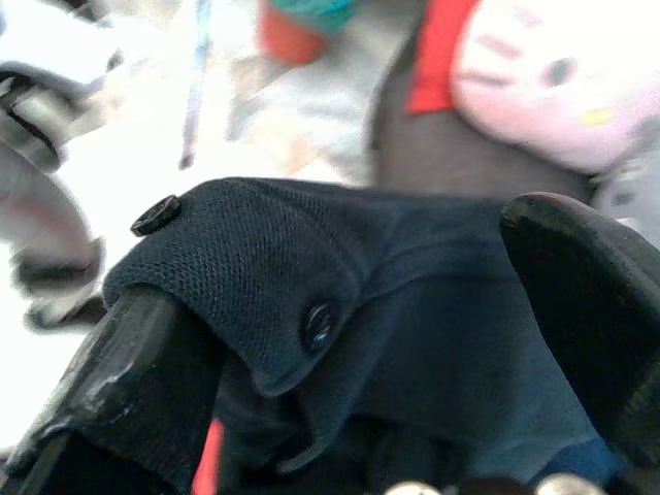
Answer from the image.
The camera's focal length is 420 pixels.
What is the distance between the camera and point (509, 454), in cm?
10.9

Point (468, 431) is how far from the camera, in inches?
4.2

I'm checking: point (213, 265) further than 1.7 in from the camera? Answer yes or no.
yes

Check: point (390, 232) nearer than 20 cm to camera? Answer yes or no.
yes

